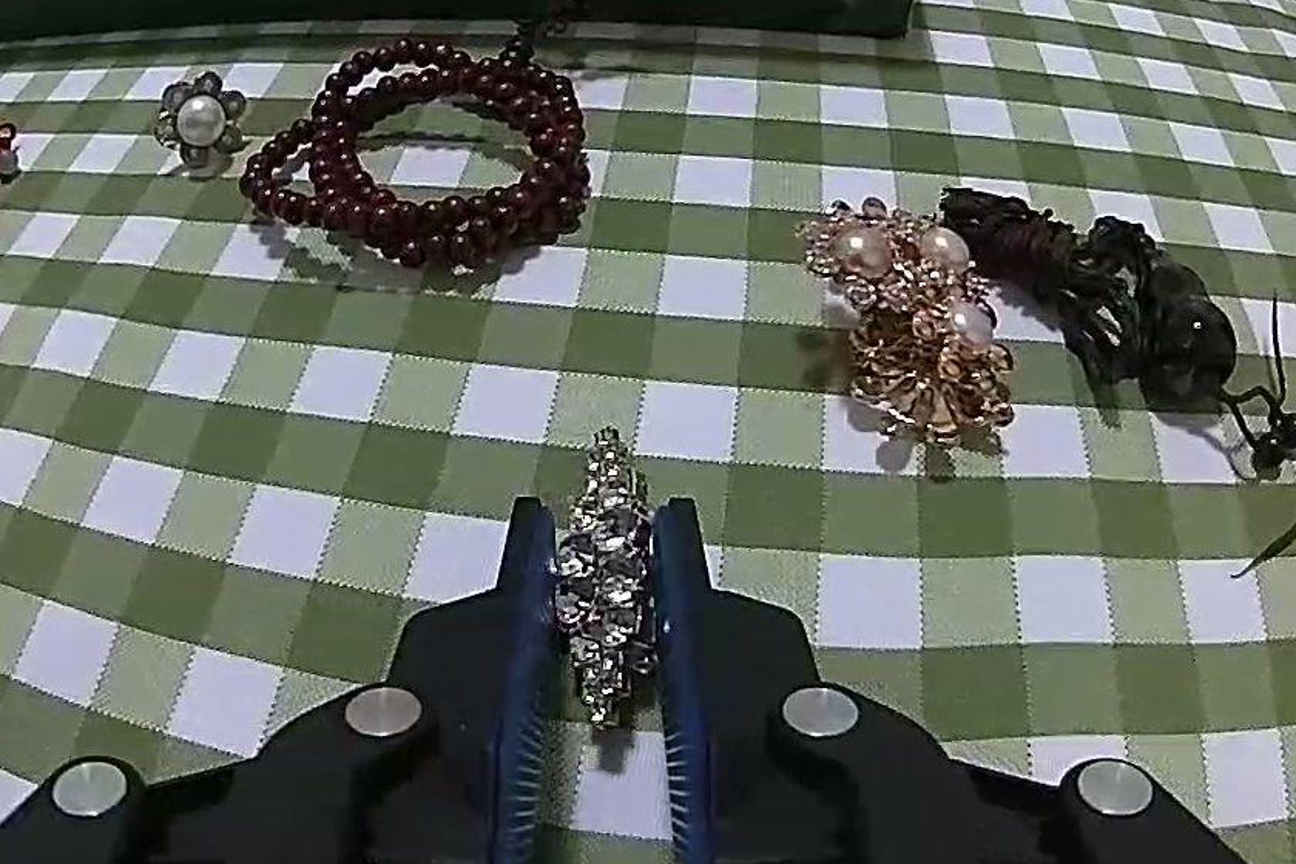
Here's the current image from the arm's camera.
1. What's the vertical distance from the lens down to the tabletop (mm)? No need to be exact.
121 mm
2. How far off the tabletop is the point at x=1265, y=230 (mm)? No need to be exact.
0 mm
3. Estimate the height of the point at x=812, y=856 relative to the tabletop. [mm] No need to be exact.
47 mm
